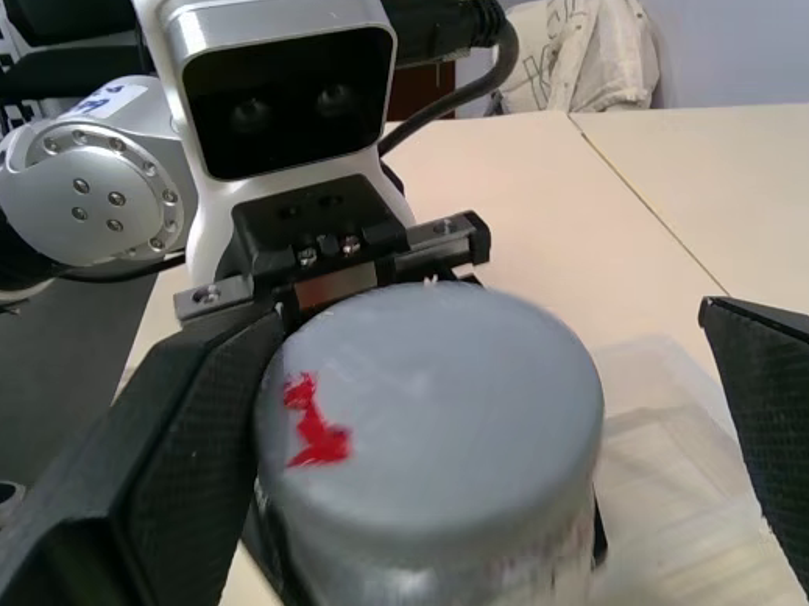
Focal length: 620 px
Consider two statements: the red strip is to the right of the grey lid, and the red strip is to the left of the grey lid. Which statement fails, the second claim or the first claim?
The first claim.
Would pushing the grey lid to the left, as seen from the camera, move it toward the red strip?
Yes.
